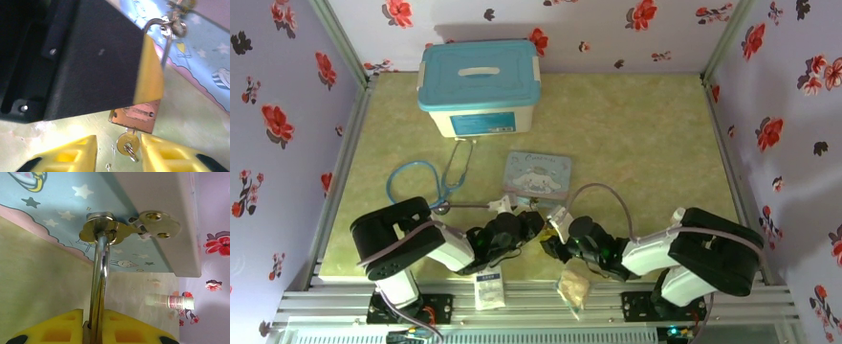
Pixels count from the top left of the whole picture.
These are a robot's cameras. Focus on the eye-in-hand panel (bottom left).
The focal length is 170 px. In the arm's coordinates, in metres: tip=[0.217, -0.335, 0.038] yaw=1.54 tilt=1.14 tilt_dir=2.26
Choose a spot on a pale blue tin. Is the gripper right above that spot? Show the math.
Pale blue tin: pixel (16, 196)
Spot straight below the gripper: (59, 303)
Gap right in the picture: about -0.048 m
Gap up in the picture: about 0.045 m
Picture right, in the arm's axes = (cos(yaw), sin(yaw)) = (cos(1.54), sin(1.54)) = (0.031, 1.000)
Picture up, in the arm's axes = (-sin(yaw), cos(yaw)) = (-1.000, 0.031)
Move = gap right * picture right + gap up * picture up = -0.048 * (0.031, 1.000) + 0.045 * (-1.000, 0.031) = (-0.046, -0.047) m
Target = tip + move = (0.217, -0.335) + (-0.046, -0.047) = (0.171, -0.382) m
Length of the move = sqrt((-0.046)^2 + (-0.047)^2) = 0.066 m
Lined up (within 0.02 m)? 0.066 >= 0.02, so no
